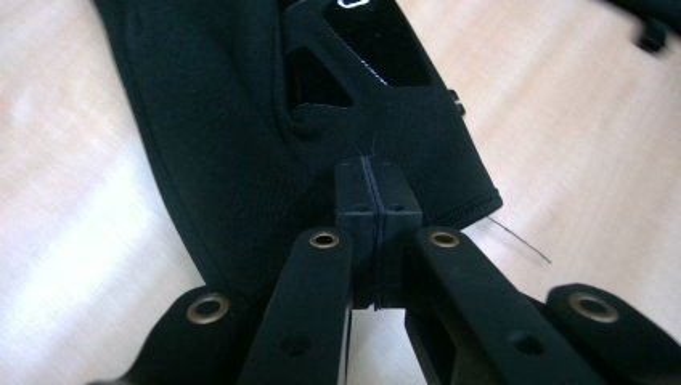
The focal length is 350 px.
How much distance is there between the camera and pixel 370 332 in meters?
0.105

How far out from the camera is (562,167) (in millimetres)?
134

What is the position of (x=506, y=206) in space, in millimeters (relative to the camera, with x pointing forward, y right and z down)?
(125, 60, 5)

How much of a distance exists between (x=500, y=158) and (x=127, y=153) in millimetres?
129

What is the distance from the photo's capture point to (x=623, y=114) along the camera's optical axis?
5.82 inches

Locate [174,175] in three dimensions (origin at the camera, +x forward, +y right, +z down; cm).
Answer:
(9.6, -4.6, -0.5)

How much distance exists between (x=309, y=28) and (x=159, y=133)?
62 millimetres

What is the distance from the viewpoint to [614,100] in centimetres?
15.0

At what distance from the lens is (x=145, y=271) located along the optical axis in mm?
100

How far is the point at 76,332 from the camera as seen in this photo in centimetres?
9.3

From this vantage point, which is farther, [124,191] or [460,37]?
[460,37]

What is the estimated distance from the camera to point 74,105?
111 millimetres

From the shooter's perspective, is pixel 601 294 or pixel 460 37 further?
pixel 460 37

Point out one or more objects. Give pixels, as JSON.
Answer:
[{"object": "loose thread", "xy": [517, 239]}]

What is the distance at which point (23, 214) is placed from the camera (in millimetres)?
99

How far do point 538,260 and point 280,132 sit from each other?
0.321 feet

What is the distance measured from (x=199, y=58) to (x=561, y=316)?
112 millimetres

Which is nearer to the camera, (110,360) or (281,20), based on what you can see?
(110,360)
